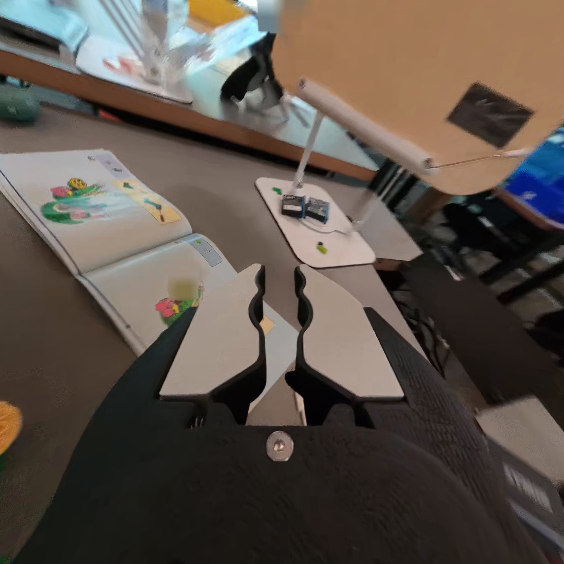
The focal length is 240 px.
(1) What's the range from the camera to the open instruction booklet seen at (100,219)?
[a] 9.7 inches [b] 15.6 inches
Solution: a
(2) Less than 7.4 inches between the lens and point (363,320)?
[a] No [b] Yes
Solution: b
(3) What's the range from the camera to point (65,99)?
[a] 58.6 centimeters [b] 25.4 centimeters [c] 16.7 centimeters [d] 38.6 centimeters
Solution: d
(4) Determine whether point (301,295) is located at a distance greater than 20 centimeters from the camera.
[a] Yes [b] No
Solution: b
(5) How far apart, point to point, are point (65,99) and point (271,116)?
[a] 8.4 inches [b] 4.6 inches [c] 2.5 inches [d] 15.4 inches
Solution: d
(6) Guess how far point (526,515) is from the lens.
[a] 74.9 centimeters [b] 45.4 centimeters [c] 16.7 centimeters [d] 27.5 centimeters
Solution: c
